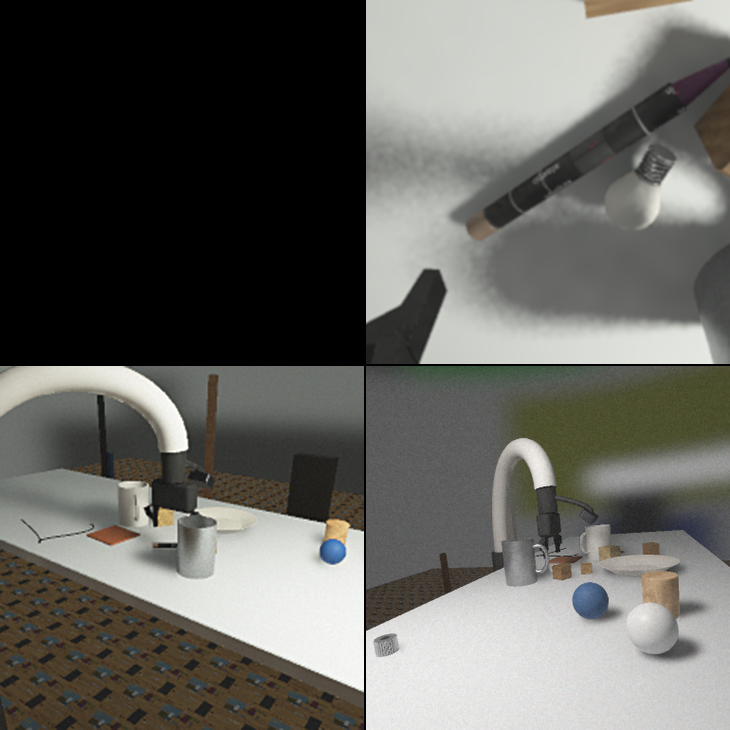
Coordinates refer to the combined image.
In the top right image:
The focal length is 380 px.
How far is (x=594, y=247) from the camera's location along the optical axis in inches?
7.33

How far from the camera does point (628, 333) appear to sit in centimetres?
22.5

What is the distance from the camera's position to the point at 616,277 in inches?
7.75

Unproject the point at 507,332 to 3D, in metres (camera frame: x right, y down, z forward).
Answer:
(-0.025, 0.095, 0.232)

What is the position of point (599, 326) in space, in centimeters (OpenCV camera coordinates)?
(3.2, 9.0, 22.2)

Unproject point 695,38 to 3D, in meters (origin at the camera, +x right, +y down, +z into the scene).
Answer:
(0.051, -0.048, 0.129)

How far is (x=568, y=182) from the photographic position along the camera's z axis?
0.152 metres

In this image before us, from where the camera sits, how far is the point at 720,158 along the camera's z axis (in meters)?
0.118

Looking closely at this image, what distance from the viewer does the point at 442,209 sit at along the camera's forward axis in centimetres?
18.0

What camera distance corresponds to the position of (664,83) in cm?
13.9

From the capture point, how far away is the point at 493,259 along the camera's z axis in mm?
196

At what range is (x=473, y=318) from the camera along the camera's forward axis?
0.740 ft
